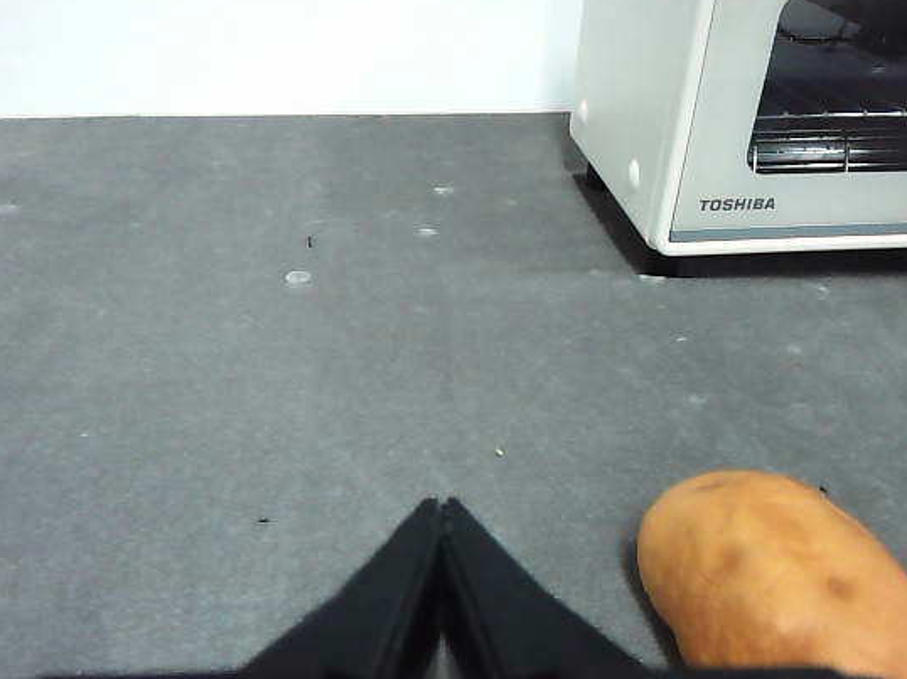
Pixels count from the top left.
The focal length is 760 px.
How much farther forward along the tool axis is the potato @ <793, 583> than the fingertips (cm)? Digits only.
5.8
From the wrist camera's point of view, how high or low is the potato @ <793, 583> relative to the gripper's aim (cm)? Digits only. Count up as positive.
-4.8
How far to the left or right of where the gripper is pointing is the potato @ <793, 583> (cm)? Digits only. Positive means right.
8.8
